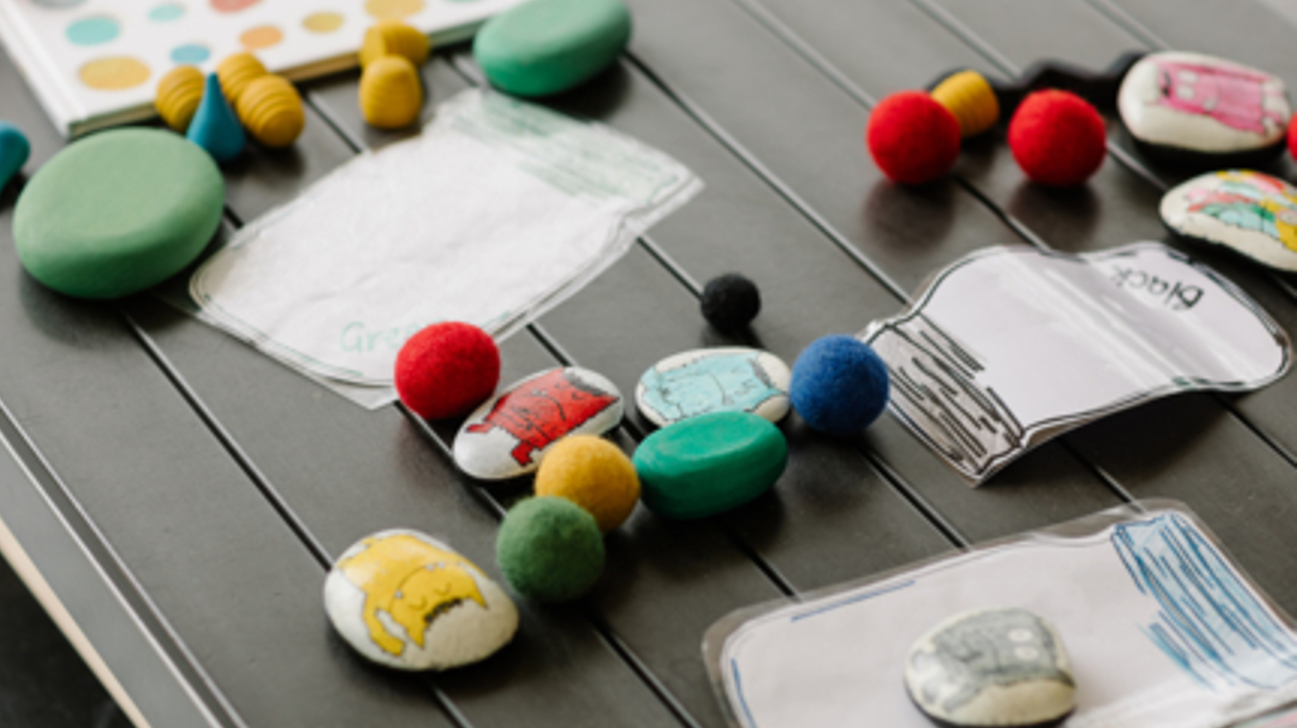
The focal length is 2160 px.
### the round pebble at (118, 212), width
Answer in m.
0.063

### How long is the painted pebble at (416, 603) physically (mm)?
49

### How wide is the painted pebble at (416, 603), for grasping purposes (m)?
0.033

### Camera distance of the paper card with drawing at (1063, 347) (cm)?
62.3

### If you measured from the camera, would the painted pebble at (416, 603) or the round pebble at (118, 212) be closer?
painted pebble

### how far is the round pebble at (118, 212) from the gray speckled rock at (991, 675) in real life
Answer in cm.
28.9

